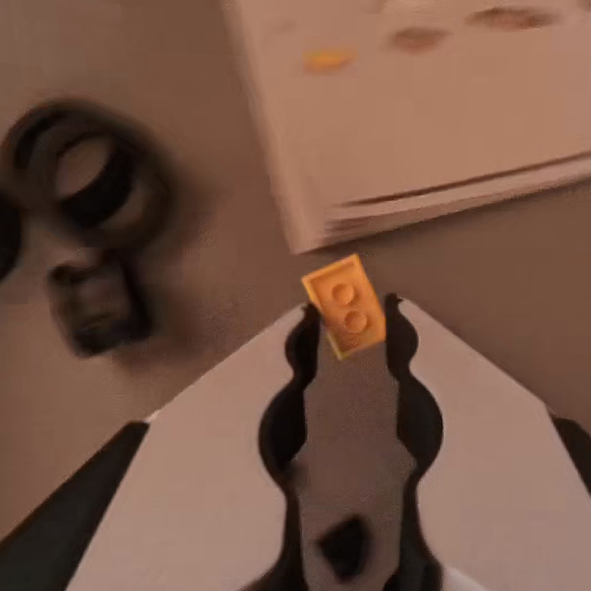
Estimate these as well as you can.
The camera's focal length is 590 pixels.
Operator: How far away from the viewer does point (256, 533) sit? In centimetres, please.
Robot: 7.3 cm
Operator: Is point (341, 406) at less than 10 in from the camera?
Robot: Yes
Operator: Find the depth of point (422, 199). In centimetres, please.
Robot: 20.2 cm
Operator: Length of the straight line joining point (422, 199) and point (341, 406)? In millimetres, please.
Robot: 76 mm
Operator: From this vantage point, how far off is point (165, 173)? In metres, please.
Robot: 0.228 m
